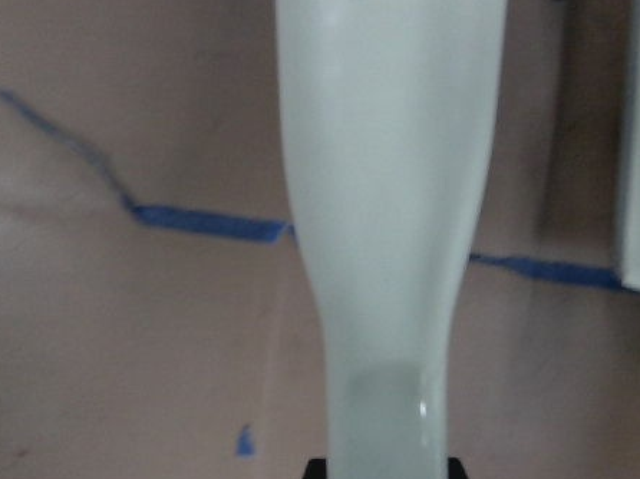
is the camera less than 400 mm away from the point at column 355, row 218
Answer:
yes
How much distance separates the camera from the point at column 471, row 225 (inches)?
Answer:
~6.1 in
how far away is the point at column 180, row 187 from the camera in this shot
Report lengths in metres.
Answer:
~0.275 m
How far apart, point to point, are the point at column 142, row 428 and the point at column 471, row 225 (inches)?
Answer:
~7.5 in
